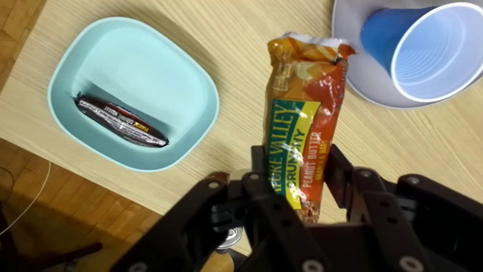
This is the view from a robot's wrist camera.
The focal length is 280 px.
- Between the teal dish and the granola bar at (301,113), what's closest to the camera?
- the granola bar
- Does the dark wrapped bar at (120,122) fit in 5 centimeters of space side to side? Yes or no?
- yes
- Range to the dark wrapped bar at (120,122)?
- 35.8 centimeters
